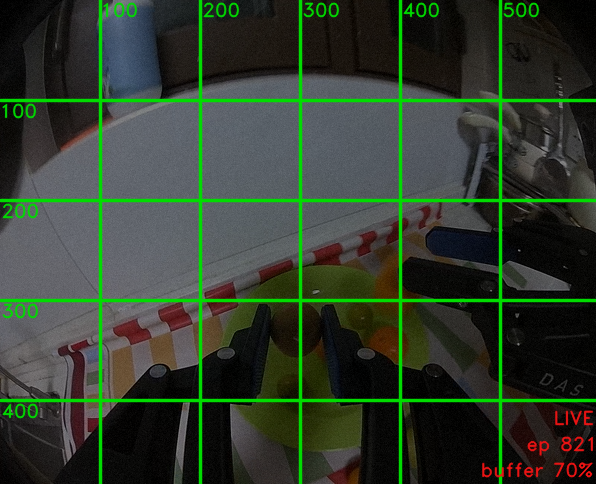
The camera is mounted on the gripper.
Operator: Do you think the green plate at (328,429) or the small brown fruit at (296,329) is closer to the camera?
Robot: small brown fruit
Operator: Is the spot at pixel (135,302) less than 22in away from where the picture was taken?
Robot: Yes.
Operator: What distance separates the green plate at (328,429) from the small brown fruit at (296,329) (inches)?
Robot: 5.3
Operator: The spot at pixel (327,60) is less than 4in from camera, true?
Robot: No.
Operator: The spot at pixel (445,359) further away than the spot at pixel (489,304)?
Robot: Yes.
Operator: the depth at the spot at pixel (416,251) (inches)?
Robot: 13.1
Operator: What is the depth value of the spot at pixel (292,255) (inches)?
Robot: 11.3
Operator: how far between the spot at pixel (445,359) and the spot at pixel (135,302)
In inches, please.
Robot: 14.8
